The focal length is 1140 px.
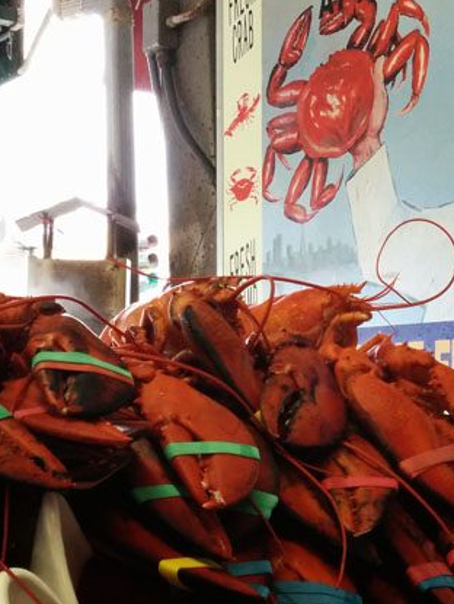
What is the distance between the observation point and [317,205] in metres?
2.55

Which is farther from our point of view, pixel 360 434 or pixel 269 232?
pixel 269 232

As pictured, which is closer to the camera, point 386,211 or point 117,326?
point 117,326

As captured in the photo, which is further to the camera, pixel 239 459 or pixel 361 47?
pixel 361 47

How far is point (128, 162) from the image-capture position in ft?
12.1

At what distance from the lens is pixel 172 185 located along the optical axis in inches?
126

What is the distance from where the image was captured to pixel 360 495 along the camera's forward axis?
1.01 m

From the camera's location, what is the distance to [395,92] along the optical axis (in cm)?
235

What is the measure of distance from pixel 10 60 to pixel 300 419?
406cm

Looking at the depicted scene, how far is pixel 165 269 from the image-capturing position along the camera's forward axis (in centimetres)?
339

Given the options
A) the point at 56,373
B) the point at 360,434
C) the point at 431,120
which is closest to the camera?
the point at 56,373

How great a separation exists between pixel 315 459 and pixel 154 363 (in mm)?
171

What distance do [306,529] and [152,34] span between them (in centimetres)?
257

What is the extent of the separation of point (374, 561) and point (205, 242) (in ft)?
7.13

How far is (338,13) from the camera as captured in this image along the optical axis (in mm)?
2510

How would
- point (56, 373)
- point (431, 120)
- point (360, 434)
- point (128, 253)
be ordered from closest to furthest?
point (56, 373)
point (360, 434)
point (431, 120)
point (128, 253)

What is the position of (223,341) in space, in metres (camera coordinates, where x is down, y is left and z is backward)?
(0.04, 0.00, -1.04)

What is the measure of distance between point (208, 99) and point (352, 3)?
0.75 meters

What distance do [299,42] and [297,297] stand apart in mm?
1482

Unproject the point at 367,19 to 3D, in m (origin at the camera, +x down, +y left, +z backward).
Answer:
(-0.61, -0.30, -2.43)

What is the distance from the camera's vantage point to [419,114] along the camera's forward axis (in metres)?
2.29

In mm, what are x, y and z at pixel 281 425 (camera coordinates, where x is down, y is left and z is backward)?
(111, -49, -1034)

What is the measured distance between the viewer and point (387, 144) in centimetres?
237
